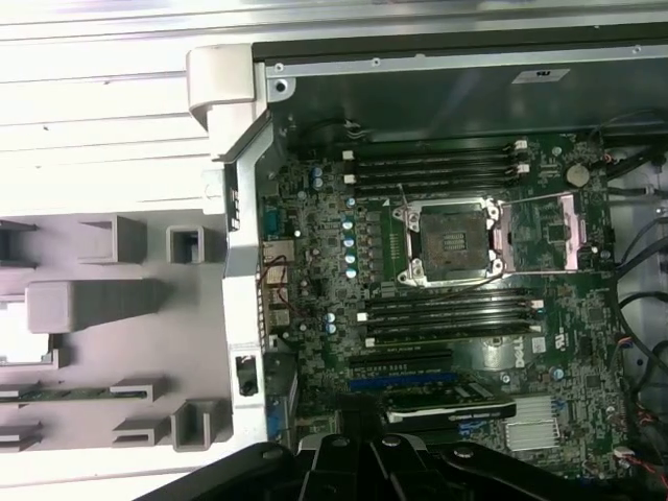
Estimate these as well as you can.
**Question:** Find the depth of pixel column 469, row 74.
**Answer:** The depth is 22.8 cm.

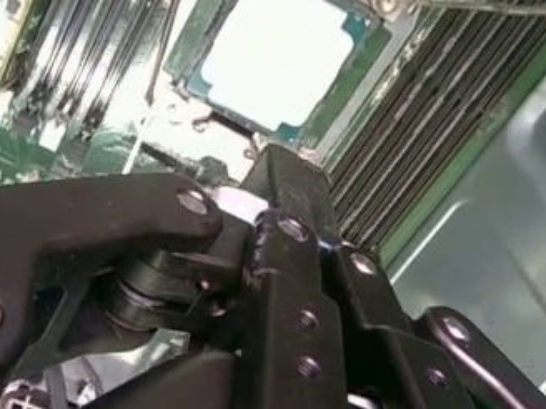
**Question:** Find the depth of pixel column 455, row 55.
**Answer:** The depth is 24.3 cm.

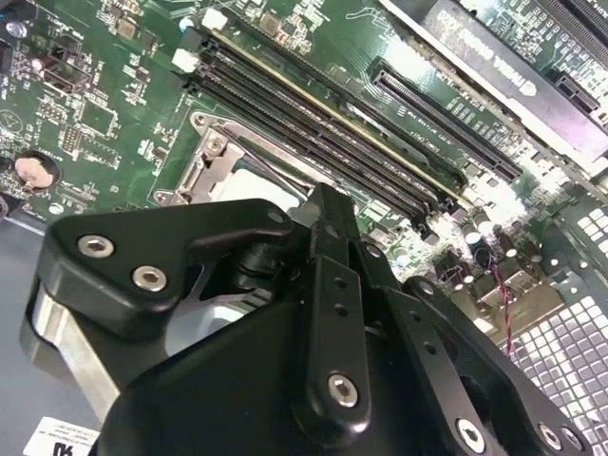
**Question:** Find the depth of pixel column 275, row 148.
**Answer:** The depth is 19.7 cm.

